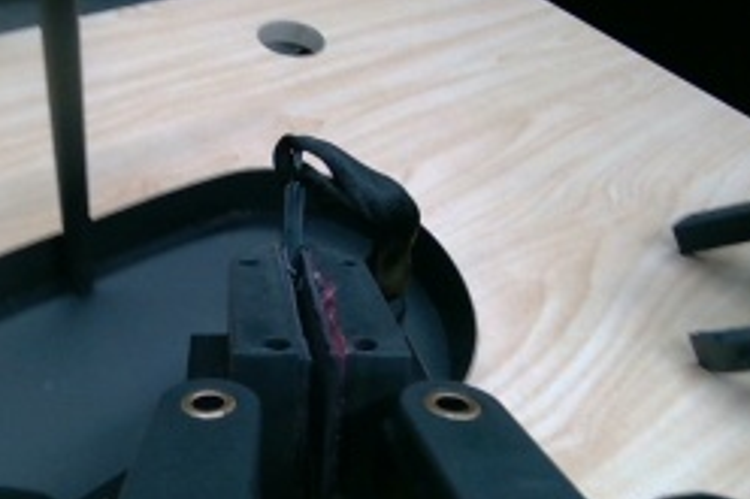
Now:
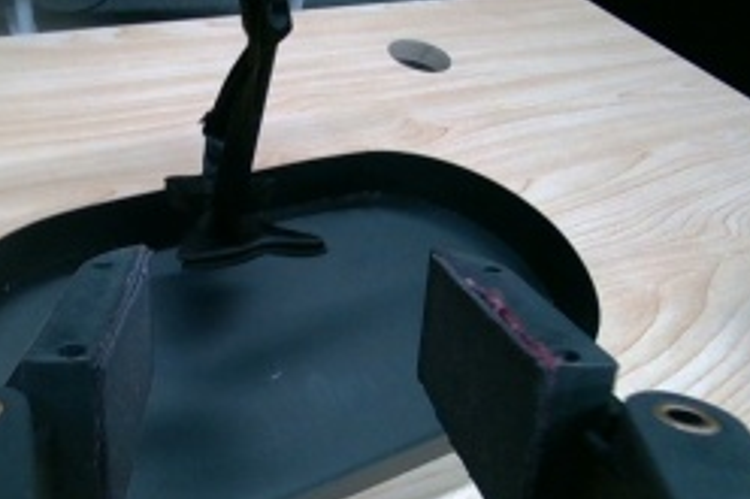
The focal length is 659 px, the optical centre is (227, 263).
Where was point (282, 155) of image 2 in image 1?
[143, 182]
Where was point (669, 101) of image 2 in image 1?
[549, 59]
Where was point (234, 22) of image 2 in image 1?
[88, 24]
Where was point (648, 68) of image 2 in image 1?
[527, 23]
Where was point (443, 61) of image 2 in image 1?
[317, 41]
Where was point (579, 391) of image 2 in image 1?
on the gripper
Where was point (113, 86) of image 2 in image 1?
out of view
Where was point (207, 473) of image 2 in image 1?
out of view
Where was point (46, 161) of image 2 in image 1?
out of view
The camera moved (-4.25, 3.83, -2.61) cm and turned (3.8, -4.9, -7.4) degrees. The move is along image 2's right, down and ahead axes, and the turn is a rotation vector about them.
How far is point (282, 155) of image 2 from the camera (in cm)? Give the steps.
Match in image 1: (143, 182)
Lens distortion: small
Without the rotation = (143, 182) rotated by (-3.8, 4.9, 7.4) degrees = (208, 220)
Disparity in x = 208 − 282 = -74 px
Pixels from centre = 208 − 227 = -19 px
Depth = (focal length × move right − pixels from centre × move ahead) ÷ disparity = (659 × (-4.25) − (-19) × (-2.61)) ÷ (-74) = (-2800.75 − 49.59) ÷ (-74) = -2850.34 ÷ (-74) = 38.5 cm
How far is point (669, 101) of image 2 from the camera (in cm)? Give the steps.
Match in image 1: (549, 59)
Lens distortion: small
Without the rotation = (549, 59) rotated by (-3.8, 4.9, 7.4) degrees = (638, 145)
Disparity in y = 145 − 101 = 44 px
Pixels from centre = 145 − 263 = -118 px
Depth = (focal length × move down − pixels from centre × move ahead) ÷ disparity = (659 × 3.83 − (-118) × (-2.61)) ÷ 44 = (2523.97 − 307.98) ÷ 44 = 2215.99 ÷ 44 = 50.4 cm
